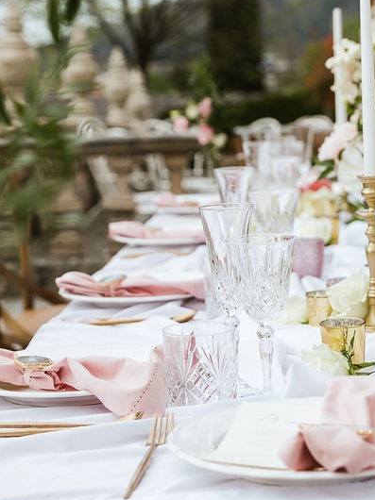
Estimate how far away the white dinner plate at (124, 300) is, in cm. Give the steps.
Endpoints: (59, 294), (189, 298)
True span ≈ 27.0 cm
Span in pixels = √((189 − 59)² + (298 − 294)²) = 130 px
Focal length ≈ 880 px
Distance = focal length × true span ÷ span in pixels = 880 × 27.0 ÷ 130 = 182.8 cm
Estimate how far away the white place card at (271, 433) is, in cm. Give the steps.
Endpoints: (209, 458), (322, 399)
True span ≈ 15.1 cm
Span in pixels = √((322 − 209)² + (458 − 399)²) = 127 px
Distance = focal length × true span ÷ span in pixels = 880 × 15.1 ÷ 127 = 104.6 cm
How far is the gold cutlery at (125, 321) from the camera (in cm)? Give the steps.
Endpoints: (90, 324), (195, 314)
True span ≈ 20.0 cm
Span in pixels = √((195 − 90)² + (324 − 314)²) = 105 px
Distance = focal length × true span ÷ span in pixels = 880 × 20.0 ÷ 105 = 167.6 cm
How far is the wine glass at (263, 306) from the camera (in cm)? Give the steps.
Endpoints: (280, 233), (262, 393)
True span ≈ 22.6 cm
Span in pixels = √((280 − 262)² + (393 − 233)²) = 161 px
Distance = focal length × true span ÷ span in pixels = 880 × 22.6 ÷ 161 = 123.5 cm
